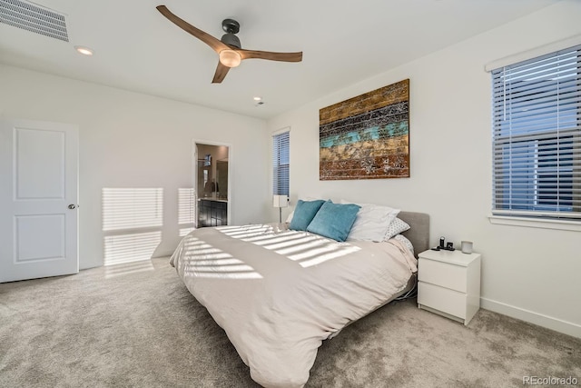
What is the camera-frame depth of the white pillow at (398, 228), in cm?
272.9
